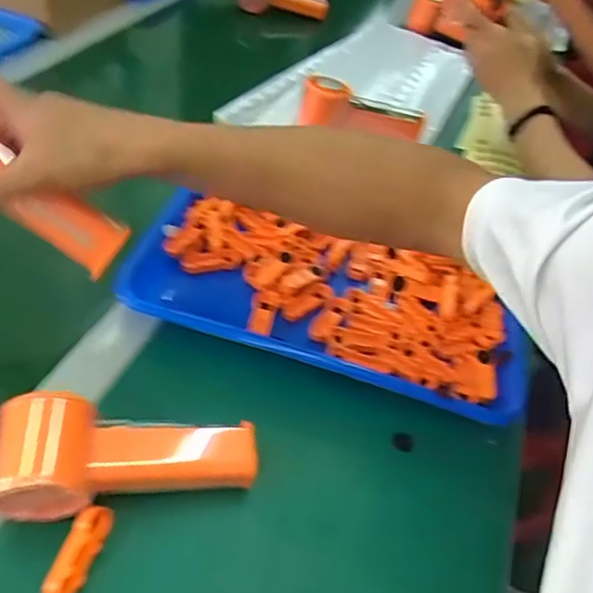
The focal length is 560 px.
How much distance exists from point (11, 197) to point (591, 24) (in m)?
1.249

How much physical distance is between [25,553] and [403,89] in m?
0.913

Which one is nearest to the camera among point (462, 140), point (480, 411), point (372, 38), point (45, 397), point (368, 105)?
point (45, 397)

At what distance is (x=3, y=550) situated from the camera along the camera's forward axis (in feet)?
1.077

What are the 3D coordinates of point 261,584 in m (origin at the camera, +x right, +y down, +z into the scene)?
(-0.022, 0.177, 0.357)

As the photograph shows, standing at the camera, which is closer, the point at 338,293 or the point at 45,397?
the point at 45,397

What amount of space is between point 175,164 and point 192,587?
255mm

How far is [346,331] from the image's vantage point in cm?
47.8

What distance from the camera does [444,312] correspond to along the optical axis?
51.1 centimetres

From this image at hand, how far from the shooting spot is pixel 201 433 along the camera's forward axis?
1.202 ft

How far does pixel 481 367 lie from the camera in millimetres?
469

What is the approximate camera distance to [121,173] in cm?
34.2

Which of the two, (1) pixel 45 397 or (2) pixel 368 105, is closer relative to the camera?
(1) pixel 45 397

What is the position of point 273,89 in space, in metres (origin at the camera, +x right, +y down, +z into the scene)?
(-0.032, -0.282, 0.752)

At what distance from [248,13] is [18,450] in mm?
822

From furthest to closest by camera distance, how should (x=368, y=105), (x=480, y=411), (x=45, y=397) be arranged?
1. (x=368, y=105)
2. (x=480, y=411)
3. (x=45, y=397)

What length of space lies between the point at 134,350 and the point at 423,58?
2.407ft

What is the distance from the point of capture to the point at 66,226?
362 millimetres

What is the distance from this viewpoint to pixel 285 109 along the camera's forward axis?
0.779m

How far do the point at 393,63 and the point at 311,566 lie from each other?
2.631 ft

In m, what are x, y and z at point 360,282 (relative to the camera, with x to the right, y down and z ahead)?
(0.060, -0.013, 0.530)

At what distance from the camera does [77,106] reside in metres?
0.344
